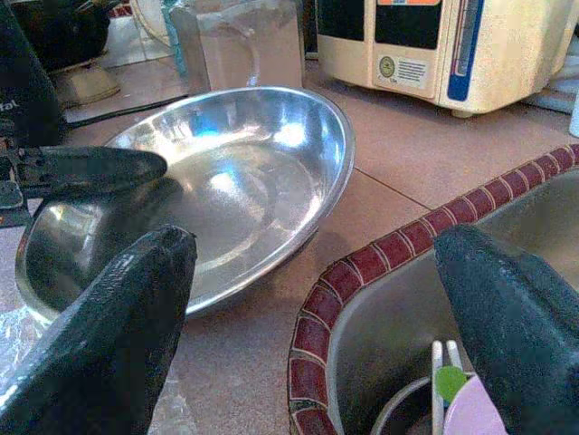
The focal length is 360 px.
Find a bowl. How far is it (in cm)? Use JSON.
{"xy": [226, 185], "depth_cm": 23.8}
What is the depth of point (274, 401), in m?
0.138
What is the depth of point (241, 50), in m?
0.348
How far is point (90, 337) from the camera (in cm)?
5.7
